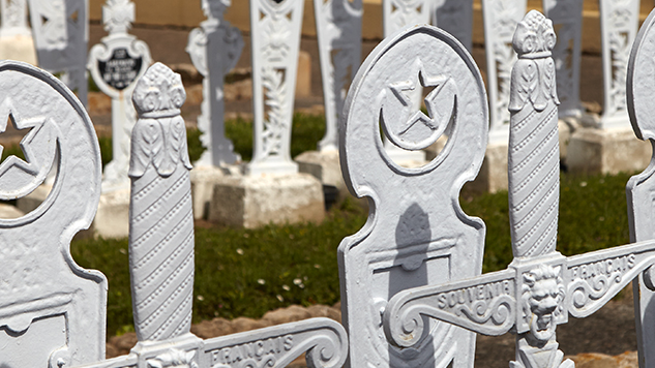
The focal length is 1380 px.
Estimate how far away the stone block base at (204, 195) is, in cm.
705.5
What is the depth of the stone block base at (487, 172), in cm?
739.5
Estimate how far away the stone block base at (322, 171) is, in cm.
739.8
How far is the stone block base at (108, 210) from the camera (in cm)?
665.2
